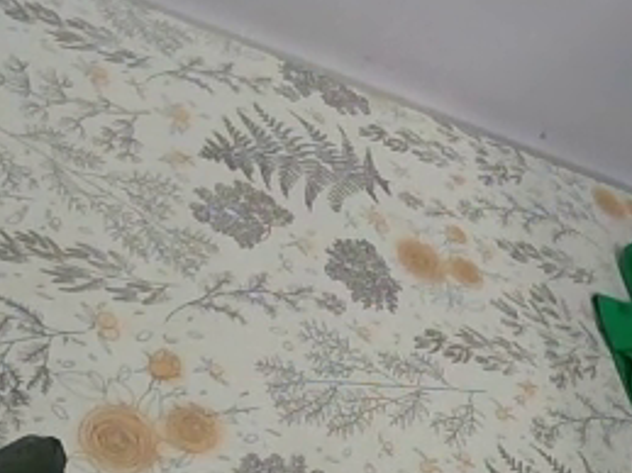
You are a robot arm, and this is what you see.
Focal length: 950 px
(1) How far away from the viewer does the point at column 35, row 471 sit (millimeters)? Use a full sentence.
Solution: The camera is separated from the point at column 35, row 471 by 137 millimeters.
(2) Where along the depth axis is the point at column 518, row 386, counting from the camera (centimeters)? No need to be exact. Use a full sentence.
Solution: The distance from the camera to the point at column 518, row 386 is 63 centimeters.
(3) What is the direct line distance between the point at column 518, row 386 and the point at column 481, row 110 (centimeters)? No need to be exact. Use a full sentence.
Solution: The point at column 481, row 110 lies at a distance from the point at column 518, row 386 of about 31 centimeters.
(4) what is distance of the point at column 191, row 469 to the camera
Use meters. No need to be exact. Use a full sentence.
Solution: The camera is separated from the point at column 191, row 469 by 0.46 meters.
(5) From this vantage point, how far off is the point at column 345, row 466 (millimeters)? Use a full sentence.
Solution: The depth of the point at column 345, row 466 is 512 millimeters.
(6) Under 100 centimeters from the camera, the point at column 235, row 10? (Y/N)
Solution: Y
